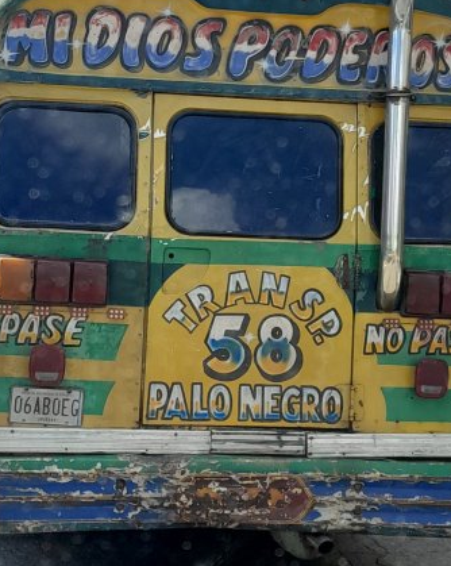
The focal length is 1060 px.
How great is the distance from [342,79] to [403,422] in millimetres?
1490

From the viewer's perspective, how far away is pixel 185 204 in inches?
177

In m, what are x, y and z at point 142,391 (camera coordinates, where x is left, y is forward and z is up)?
(0.35, 4.45, -0.45)

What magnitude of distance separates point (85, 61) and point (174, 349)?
4.14ft

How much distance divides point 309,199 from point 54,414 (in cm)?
140

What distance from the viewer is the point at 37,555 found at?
221 inches

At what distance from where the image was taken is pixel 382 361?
455 centimetres

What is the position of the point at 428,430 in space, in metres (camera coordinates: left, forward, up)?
(-0.87, 4.55, -0.63)

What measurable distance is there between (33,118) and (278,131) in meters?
1.04

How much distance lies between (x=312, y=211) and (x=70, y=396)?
1284 mm

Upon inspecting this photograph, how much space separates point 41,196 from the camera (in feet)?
14.6

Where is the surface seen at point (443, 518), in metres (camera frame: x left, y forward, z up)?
(-0.92, 4.49, -0.99)

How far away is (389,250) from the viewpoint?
445 centimetres

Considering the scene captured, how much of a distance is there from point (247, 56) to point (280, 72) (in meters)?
0.15

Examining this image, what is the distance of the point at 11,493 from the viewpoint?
431 centimetres

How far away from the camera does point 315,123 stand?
455 cm

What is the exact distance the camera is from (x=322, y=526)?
4424mm

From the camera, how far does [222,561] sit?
18.2ft
